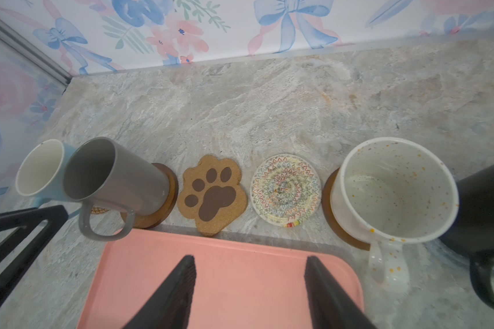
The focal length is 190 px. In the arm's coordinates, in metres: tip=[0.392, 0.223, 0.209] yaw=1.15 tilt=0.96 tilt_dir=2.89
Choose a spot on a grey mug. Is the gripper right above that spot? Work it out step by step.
Grey mug: pixel (109, 179)
Going straight down, the gripper lands at: (280, 263)
Error right in the picture ≈ -0.183 m
Error up in the picture ≈ 0.083 m
Picture right, in the arm's axes = (cos(yaw), sin(yaw)) = (cos(1.15), sin(1.15)) = (0.408, 0.913)
Picture up, in the arm's axes = (-sin(yaw), cos(yaw)) = (-0.913, 0.408)
Move = error right × picture right + error up × picture up = -0.183 × (0.408, 0.913) + 0.083 × (-0.913, 0.408) = (-0.150, -0.133) m
Goal = tip + move = (0.392, 0.223) + (-0.150, -0.133) = (0.242, 0.090) m
Distance to move = √((-0.150)² + (-0.133)²) = 0.200 m
Lined up (within 0.02 m)? 0.200 ≥ 0.02, so no
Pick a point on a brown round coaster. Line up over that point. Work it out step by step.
Brown round coaster: pixel (336, 229)
Going straight down, the gripper lands at: (280, 263)
Error right in the picture ≈ 0.076 m
Error up in the picture ≈ 0.036 m
Picture right, in the arm's axes = (cos(yaw), sin(yaw)) = (cos(1.15), sin(1.15)) = (0.408, 0.913)
Picture up, in the arm's axes = (-sin(yaw), cos(yaw)) = (-0.913, 0.408)
Move = error right × picture right + error up × picture up = 0.076 × (0.408, 0.913) + 0.036 × (-0.913, 0.408) = (-0.002, 0.084) m
Goal = tip + move = (0.392, 0.223) + (-0.002, 0.084) = (0.390, 0.307) m
Distance to move = √((-0.002)² + 0.084²) = 0.084 m
Lined up before moving (within 0.02 m)? 0.084 ≥ 0.02, so no
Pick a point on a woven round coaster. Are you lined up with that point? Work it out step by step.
Woven round coaster: pixel (286, 190)
Going straight down, the gripper lands at: (280, 263)
Error right in the picture ≈ 0.015 m
Error up in the picture ≈ 0.091 m
Picture right, in the arm's axes = (cos(yaw), sin(yaw)) = (cos(1.15), sin(1.15)) = (0.408, 0.913)
Picture up, in the arm's axes = (-sin(yaw), cos(yaw)) = (-0.913, 0.408)
Move = error right × picture right + error up × picture up = 0.015 × (0.408, 0.913) + 0.091 × (-0.913, 0.408) = (-0.077, 0.051) m
Goal = tip + move = (0.392, 0.223) + (-0.077, 0.051) = (0.315, 0.274) m
Distance to move = √((-0.077)² + 0.051²) = 0.092 m
Lined up (within 0.02 m)? 0.092 ≥ 0.02, so no
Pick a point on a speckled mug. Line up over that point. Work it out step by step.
Speckled mug: pixel (394, 192)
Going straight down, the gripper lands at: (280, 263)
Error right in the picture ≈ 0.150 m
Error up in the picture ≈ 0.074 m
Picture right, in the arm's axes = (cos(yaw), sin(yaw)) = (cos(1.15), sin(1.15)) = (0.408, 0.913)
Picture up, in the arm's axes = (-sin(yaw), cos(yaw)) = (-0.913, 0.408)
Move = error right × picture right + error up × picture up = 0.150 × (0.408, 0.913) + 0.074 × (-0.913, 0.408) = (-0.006, 0.167) m
Goal = tip + move = (0.392, 0.223) + (-0.006, 0.167) = (0.386, 0.390) m
Distance to move = √((-0.006)² + 0.167²) = 0.167 m
Lined up before moving (within 0.02 m)? 0.167 ≥ 0.02, so no
